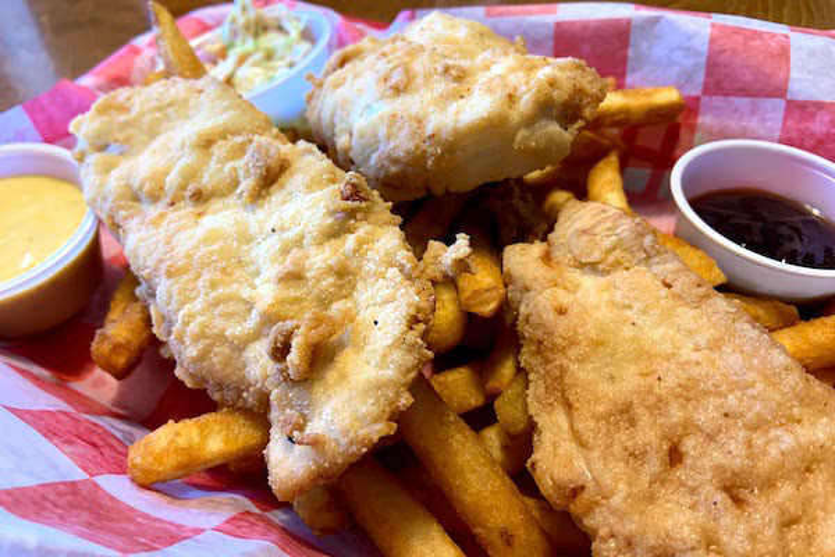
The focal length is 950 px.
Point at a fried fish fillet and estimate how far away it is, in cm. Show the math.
Pixel: (259, 270)
Edges: (125, 91), (384, 433)
Span in the image = sqrt((384 - 125)**2 + (433 - 91)**2) = 429 px
Physical span ~ 11.4 cm
Depth = focal length * physical span / span in the image = 950 * 11.4 / 429 = 25.2 cm
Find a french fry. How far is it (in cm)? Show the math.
Pixel: (196, 444)
Edges: (128, 465), (269, 424)
Span in the image = sqrt((269 - 128)**2 + (465 - 424)**2) = 147 px
Physical span ~ 3.9 cm
Depth = focal length * physical span / span in the image = 950 * 3.9 / 147 = 25.2 cm
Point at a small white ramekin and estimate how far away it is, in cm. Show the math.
Pixel: (294, 80)
Edges: (273, 123), (320, 14)
Span in the image = sqrt((320 - 273)**2 + (123 - 14)**2) = 119 px
Physical span ~ 5.0 cm
Depth = focal length * physical span / span in the image = 950 * 5.0 / 119 = 39.9 cm
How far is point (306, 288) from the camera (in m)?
0.247
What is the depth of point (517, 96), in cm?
27.1
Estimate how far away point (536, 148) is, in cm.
27.4
